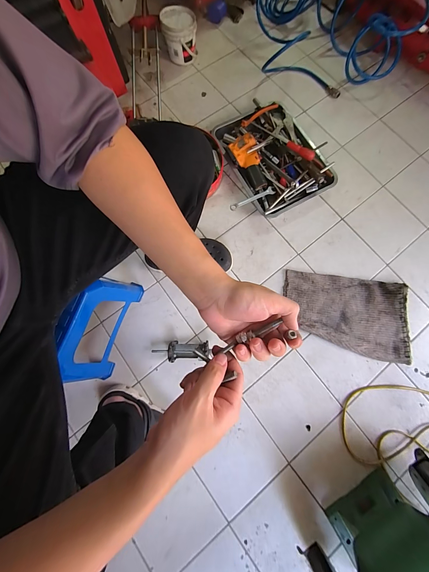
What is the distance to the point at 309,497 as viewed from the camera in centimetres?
68.2

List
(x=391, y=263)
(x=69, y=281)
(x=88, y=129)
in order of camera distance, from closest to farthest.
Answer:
1. (x=88, y=129)
2. (x=69, y=281)
3. (x=391, y=263)

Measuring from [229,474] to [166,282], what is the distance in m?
0.524

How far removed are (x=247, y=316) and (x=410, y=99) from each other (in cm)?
118.9

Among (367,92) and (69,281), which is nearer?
(69,281)

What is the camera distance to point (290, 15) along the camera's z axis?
33.36 inches

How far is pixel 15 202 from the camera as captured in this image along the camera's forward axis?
1.005 ft

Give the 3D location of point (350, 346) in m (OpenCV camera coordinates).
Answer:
(0.388, 0.159, 0.720)

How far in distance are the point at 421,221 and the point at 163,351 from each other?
92.3 centimetres

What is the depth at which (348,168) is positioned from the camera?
0.805 m

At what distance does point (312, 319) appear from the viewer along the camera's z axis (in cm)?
73.0

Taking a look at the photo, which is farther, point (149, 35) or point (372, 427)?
point (149, 35)

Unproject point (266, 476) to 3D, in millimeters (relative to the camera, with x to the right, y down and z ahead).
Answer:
(134, 463, 695)

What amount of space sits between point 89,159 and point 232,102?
855 mm

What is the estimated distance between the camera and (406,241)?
76.7 centimetres

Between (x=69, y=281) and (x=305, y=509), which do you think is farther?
(x=305, y=509)

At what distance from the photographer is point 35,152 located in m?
0.215

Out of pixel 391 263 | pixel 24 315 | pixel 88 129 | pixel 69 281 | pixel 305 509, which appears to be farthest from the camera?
pixel 391 263

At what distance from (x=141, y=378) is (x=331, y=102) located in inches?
44.87

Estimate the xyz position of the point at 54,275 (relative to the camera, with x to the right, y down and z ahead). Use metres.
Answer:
(-0.238, -0.023, 0.380)

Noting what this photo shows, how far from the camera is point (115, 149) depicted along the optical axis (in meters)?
0.238

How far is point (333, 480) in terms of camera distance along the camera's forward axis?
693 mm

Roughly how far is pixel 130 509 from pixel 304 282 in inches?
25.67
